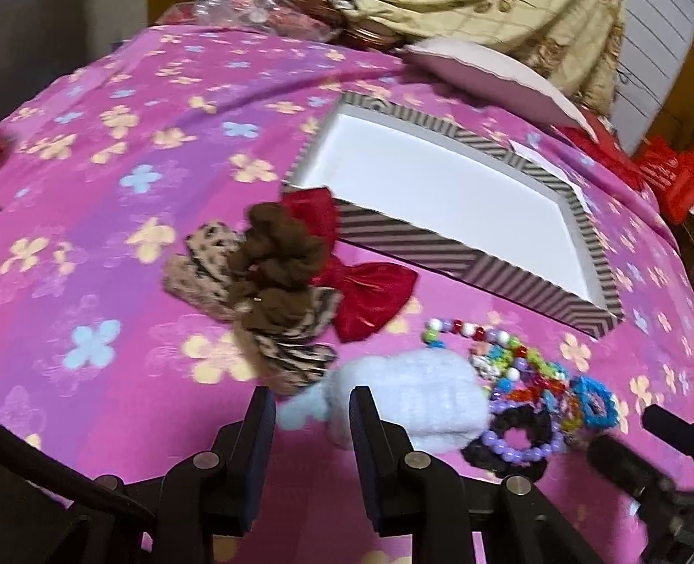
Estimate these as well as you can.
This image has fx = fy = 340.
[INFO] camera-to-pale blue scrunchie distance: 0.15 m
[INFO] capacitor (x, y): No capacitor visible
